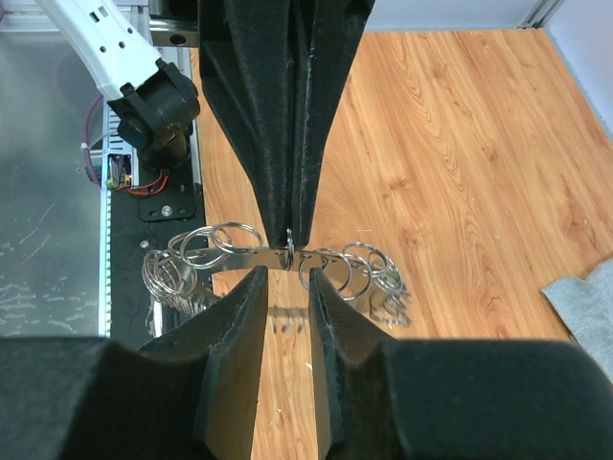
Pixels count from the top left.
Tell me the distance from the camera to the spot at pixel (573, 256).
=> 548 millimeters
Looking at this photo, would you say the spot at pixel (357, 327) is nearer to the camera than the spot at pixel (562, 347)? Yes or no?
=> no
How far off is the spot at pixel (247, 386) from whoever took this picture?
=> 107 millimeters
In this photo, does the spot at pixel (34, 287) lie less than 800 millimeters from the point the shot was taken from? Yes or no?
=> yes
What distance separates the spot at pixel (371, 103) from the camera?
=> 615 millimeters
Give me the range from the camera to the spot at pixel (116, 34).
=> 359 millimeters
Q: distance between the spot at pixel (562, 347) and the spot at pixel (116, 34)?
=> 434 millimeters
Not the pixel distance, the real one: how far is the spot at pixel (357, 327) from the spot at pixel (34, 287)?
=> 474 millimeters
